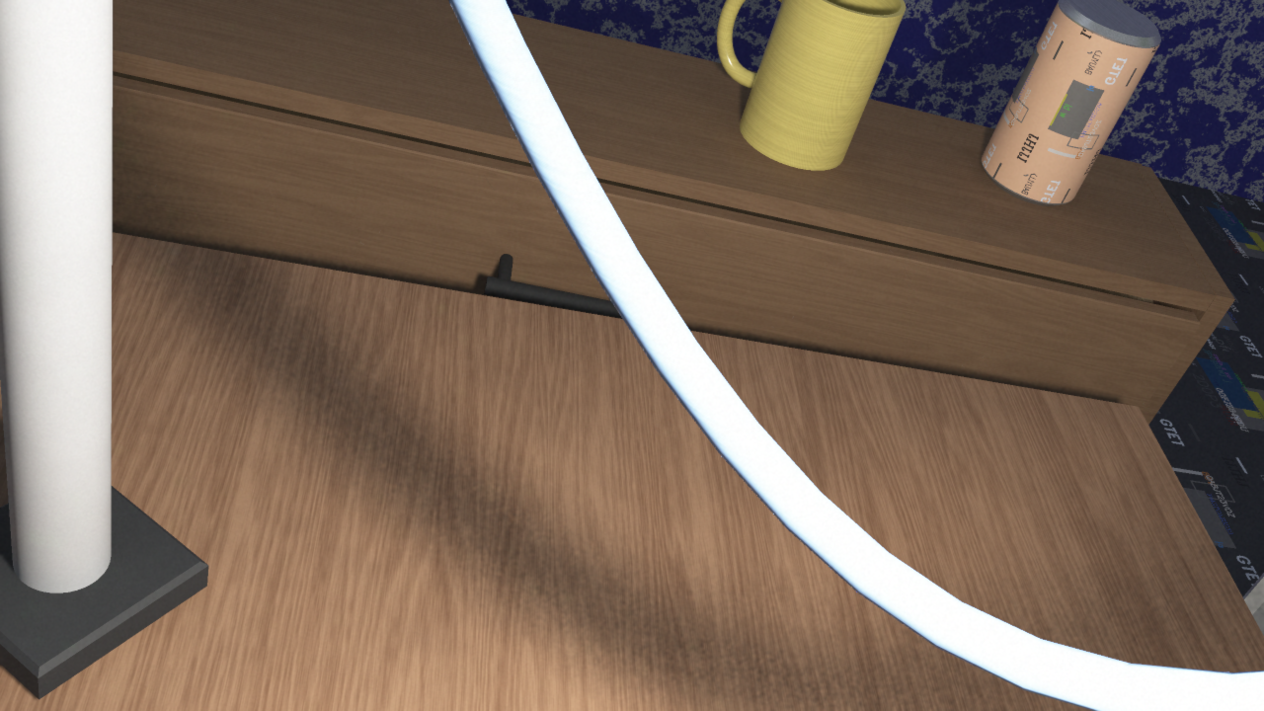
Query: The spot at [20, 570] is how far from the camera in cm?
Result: About 40.7 cm
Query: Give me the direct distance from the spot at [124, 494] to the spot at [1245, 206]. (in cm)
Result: About 265.1 cm
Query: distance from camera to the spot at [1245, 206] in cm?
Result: About 264.4 cm
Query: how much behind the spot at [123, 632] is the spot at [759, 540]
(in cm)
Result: About 11.9 cm
